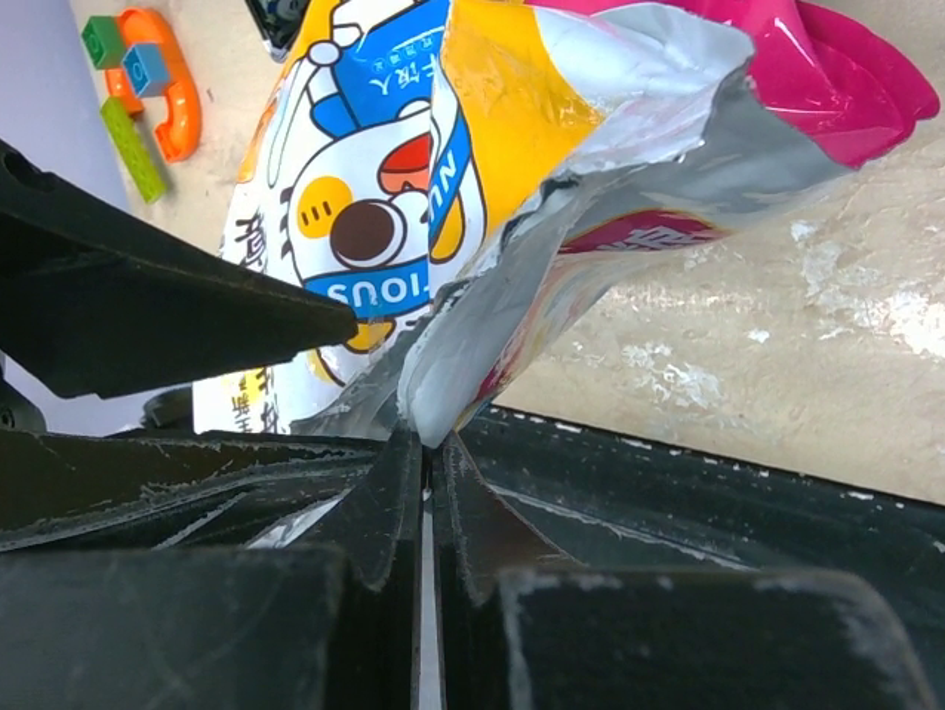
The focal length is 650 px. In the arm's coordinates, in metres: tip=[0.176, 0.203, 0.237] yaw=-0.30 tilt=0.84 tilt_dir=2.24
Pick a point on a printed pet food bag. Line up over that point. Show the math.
Printed pet food bag: pixel (612, 92)
Going straight down, the gripper lands at: (753, 287)
Offset right in the picture: about 0.032 m (measured in the arm's xy plane; from this camera angle, the point appears left of the landing spot)
Offset up in the picture: about 0.082 m
Picture right, in the arm's axes = (cos(yaw), sin(yaw)) = (cos(-0.30), sin(-0.30)) = (0.955, -0.296)
Picture up, in the arm's axes = (-sin(yaw), cos(yaw)) = (0.296, 0.955)
Move = offset right * picture right + offset up * picture up = 0.032 * (0.955, -0.296) + 0.082 * (0.296, 0.955) = (0.055, 0.069) m
Target = tip + move = (0.176, 0.203) + (0.055, 0.069) = (0.231, 0.272) m
Distance to move = sqrt(0.055^2 + 0.069^2) = 0.088 m
Lined up before the move (within 0.02 m)? 0.088 >= 0.02, so no
